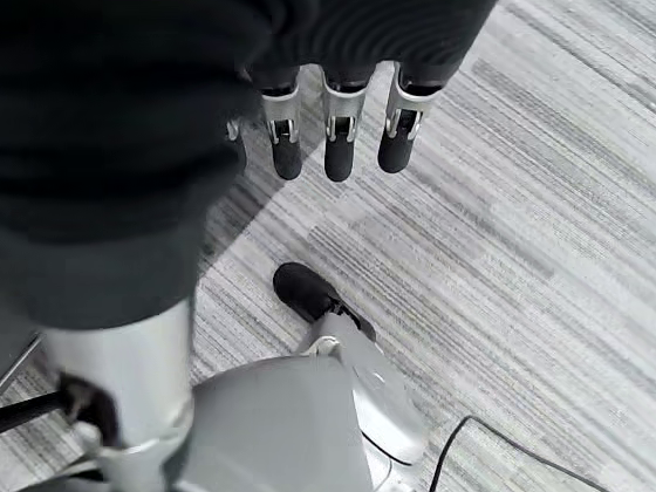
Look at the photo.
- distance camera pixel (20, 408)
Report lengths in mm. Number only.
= 436
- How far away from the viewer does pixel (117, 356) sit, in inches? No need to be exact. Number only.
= 3
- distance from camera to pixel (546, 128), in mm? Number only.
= 607
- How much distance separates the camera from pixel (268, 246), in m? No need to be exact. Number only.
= 0.58
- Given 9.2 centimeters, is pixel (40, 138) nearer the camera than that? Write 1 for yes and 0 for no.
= 1
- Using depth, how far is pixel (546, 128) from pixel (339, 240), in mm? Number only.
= 371
